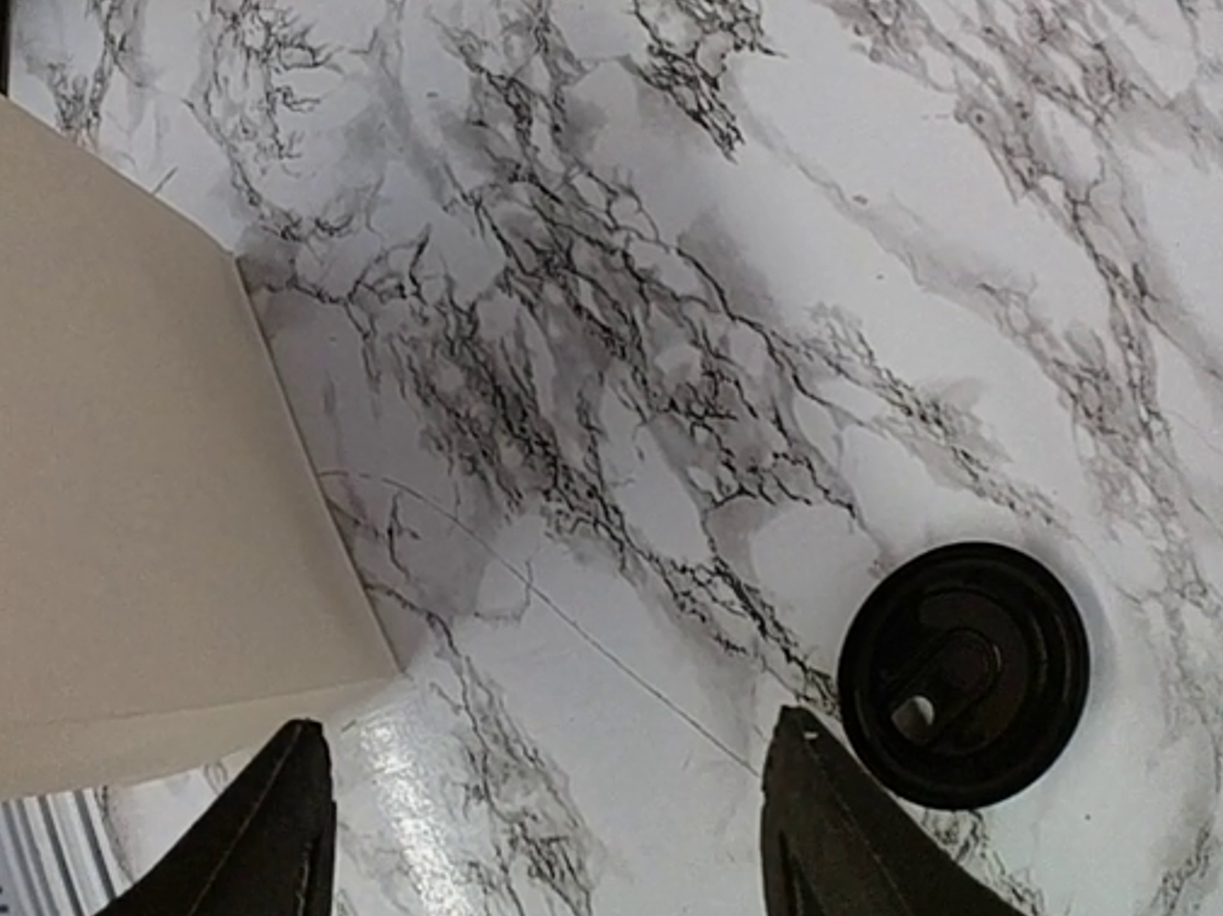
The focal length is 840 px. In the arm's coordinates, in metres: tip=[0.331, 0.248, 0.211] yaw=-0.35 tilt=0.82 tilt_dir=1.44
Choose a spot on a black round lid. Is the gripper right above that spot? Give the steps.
Black round lid: at (965, 662)
Spot straight below the gripper: (674, 671)
Gap right in the image ≈ 0.103 m
Gap up in the image ≈ -0.006 m
Image right, in the arm's axes = (cos(yaw), sin(yaw)) = (cos(-0.35), sin(-0.35)) = (0.939, -0.343)
Image up, in the arm's axes = (-sin(yaw), cos(yaw)) = (0.343, 0.939)
Move = gap right × image right + gap up × image up = 0.103 × (0.939, -0.343) + (-0.006) × (0.343, 0.939) = (0.095, -0.041) m
Target = tip + move = (0.331, 0.248) + (0.095, -0.041) = (0.426, 0.207) m
Length of the move = √(0.095² + (-0.041)²) = 0.103 m
Lined up (within 0.02 m)? 0.103 ≥ 0.02, so no
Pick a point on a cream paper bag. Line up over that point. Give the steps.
Cream paper bag: at (66, 565)
Spot straight below the gripper: (674, 671)
Gap right in the image ≈ -0.130 m
Gap up in the image ≈ 0.026 m
Image right, in the arm's axes = (cos(yaw), sin(yaw)) = (cos(-0.35), sin(-0.35)) = (0.939, -0.343)
Image up, in the arm's axes = (-sin(yaw), cos(yaw)) = (0.343, 0.939)
Move = gap right × image right + gap up × image up = -0.130 × (0.939, -0.343) + 0.026 × (0.343, 0.939) = (-0.113, 0.069) m
Target = tip + move = (0.331, 0.248) + (-0.113, 0.069) = (0.218, 0.317) m
Length of the move = √((-0.113)² + 0.069²) = 0.132 m
Lined up already (within 0.02 m)? 0.132 ≥ 0.02, so no
